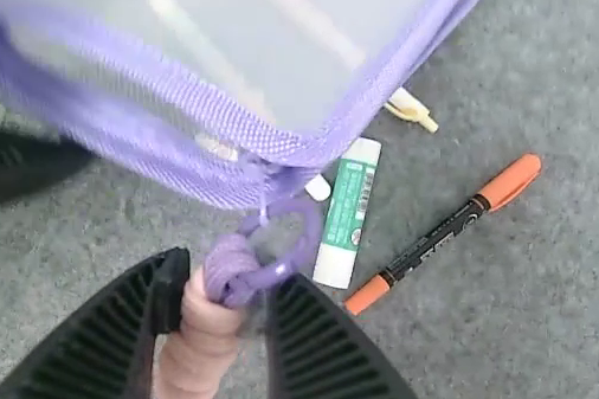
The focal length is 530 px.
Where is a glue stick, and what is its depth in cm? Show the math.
Position in the image: (347, 211)
Edges: (330, 286), (363, 138)
Apparent size = √((363 − 330)² + (286 − 138)²) = 152 px
Real size ≈ 8.5 cm
Depth = focal length × real size ÷ apparent size = 530 × 8.5 ÷ 152 = 29.6 cm
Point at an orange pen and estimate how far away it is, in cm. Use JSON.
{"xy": [445, 235], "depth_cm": 30.4}
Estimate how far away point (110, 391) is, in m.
0.09
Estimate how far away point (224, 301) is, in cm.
12.1
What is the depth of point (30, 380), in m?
0.08
